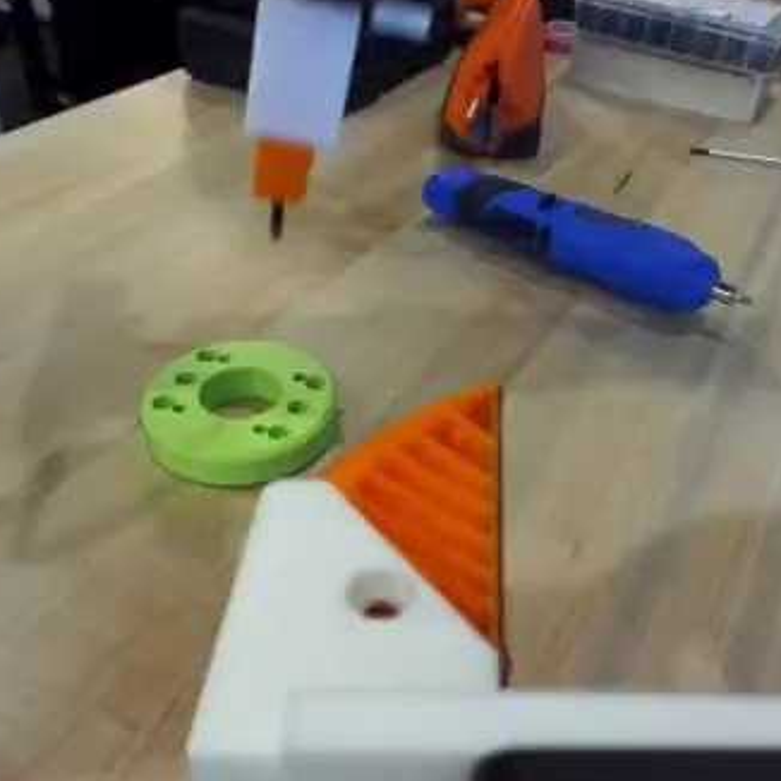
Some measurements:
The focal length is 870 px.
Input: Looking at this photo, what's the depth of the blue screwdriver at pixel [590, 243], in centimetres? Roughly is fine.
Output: 53 cm
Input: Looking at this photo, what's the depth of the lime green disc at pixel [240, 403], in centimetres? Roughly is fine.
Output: 43 cm
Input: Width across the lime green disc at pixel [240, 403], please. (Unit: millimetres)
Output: 85 mm
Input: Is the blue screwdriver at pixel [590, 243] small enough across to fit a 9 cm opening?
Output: yep
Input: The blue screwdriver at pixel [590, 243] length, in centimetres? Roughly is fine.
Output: 22 cm
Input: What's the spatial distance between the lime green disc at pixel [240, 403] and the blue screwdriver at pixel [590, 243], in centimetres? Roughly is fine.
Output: 23 cm
